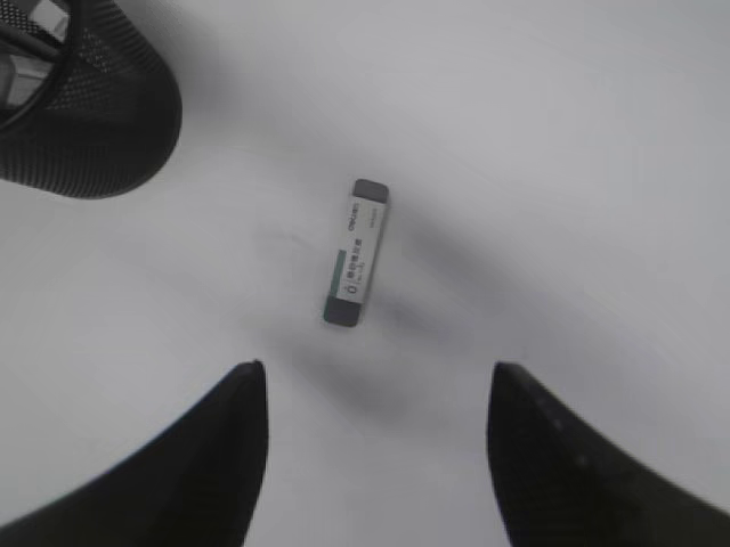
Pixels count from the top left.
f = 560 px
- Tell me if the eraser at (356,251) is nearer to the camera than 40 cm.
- yes
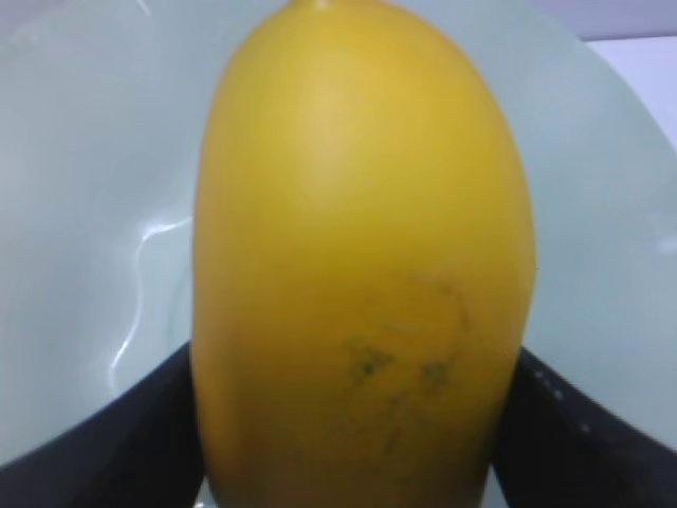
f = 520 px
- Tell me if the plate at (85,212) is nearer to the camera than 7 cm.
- no
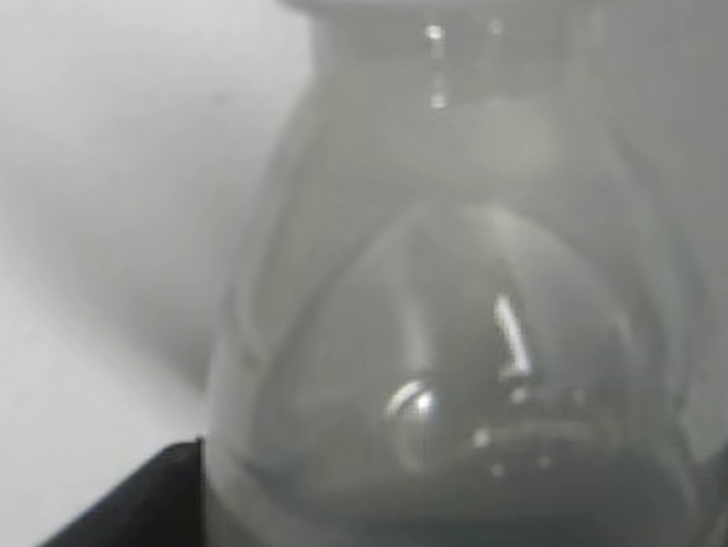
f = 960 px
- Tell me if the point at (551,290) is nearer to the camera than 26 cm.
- yes
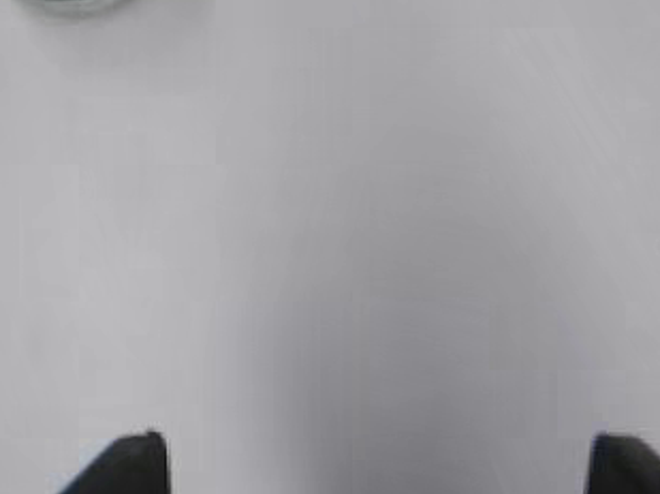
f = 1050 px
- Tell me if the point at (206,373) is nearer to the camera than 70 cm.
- yes
